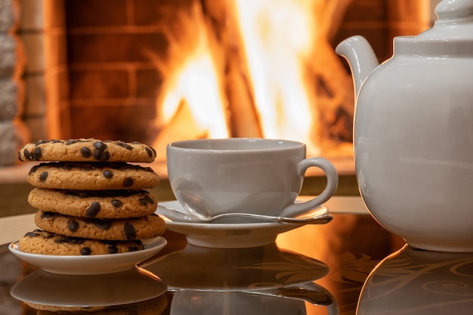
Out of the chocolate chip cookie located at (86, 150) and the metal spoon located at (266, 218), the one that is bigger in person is the metal spoon.
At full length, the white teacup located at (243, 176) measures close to 0.12 m.
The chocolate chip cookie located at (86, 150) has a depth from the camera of 0.75 m.
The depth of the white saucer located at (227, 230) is 0.82 m.
